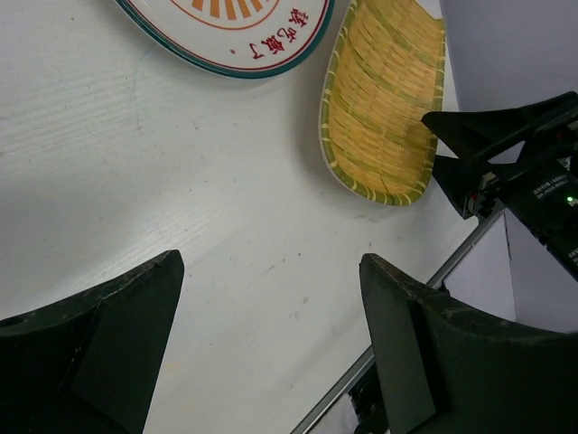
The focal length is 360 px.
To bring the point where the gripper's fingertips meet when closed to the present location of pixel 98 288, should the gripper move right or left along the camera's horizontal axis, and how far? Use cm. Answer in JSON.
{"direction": "left", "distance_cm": 4.7}

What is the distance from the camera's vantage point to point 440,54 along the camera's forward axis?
14.68 inches

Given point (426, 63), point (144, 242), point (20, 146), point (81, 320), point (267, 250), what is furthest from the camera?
point (426, 63)

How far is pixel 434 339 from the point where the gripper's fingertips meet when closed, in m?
0.084

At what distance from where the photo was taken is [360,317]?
14.91 inches

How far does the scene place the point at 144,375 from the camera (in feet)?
0.364

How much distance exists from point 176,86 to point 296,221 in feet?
0.475

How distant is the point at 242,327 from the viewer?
0.288m

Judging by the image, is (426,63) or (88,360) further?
(426,63)

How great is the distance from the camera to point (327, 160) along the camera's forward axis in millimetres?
281

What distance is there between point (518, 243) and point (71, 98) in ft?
2.094

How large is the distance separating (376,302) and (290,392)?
9.59 inches

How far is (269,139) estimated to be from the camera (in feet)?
0.944

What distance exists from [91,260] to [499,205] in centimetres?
36.5

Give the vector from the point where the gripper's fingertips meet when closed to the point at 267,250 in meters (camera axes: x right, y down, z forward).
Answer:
(-0.007, 0.009, 0.147)

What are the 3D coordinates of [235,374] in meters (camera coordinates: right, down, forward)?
(-0.038, 0.126, 0.288)

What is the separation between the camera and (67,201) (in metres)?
0.205

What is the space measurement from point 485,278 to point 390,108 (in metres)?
0.348

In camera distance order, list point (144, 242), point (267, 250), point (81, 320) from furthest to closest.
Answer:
point (267, 250)
point (144, 242)
point (81, 320)

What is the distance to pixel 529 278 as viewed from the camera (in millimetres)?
590

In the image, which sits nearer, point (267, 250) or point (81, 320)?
point (81, 320)

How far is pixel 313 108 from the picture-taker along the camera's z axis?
31.2cm

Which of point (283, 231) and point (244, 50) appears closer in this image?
point (244, 50)

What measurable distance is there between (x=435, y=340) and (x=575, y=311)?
66.0 centimetres

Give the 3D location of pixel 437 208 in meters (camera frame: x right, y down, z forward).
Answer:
(0.200, -0.015, 0.454)

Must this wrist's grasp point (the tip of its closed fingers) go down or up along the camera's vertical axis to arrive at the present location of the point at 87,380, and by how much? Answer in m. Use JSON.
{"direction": "down", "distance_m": 0.019}

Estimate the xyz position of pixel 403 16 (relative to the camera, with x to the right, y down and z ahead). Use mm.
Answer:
(118, -198, 342)
